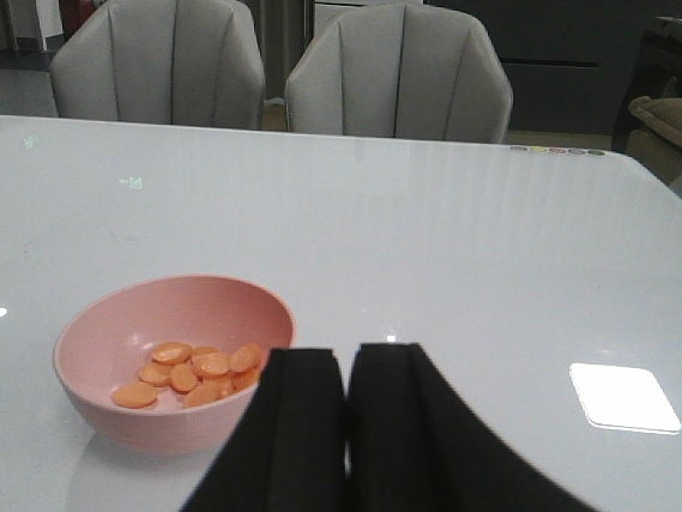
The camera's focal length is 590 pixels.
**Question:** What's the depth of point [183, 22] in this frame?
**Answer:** about 53.0 in

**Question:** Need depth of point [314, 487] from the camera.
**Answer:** about 3.1 in

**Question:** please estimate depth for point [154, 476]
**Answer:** about 12.8 in

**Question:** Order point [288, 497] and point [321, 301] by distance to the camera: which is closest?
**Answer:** point [288, 497]

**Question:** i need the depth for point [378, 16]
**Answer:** about 50.5 in

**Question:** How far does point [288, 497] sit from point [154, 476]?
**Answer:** about 11.0 in

